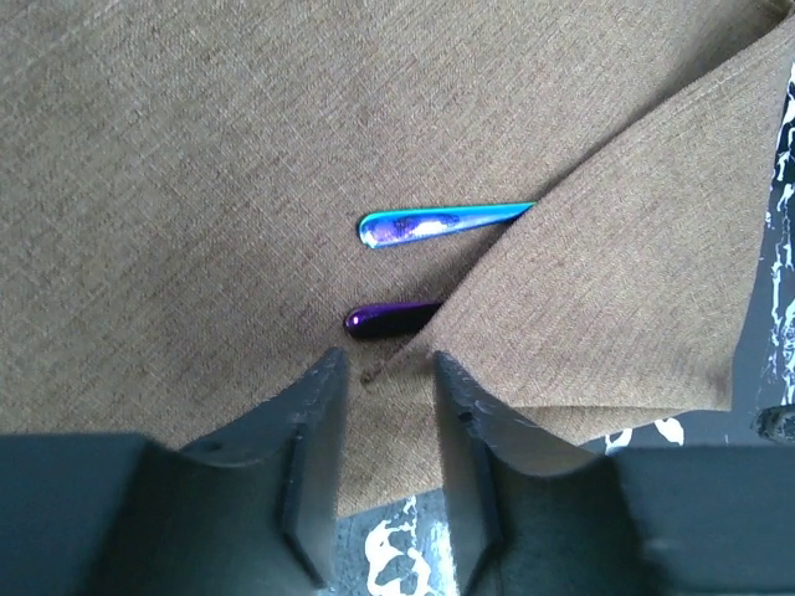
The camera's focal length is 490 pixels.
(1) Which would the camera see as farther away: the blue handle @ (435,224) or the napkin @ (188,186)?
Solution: The blue handle.
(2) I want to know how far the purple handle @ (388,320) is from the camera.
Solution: 16.2 centimetres.
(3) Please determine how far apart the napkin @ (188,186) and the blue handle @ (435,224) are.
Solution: 7.9 centimetres.
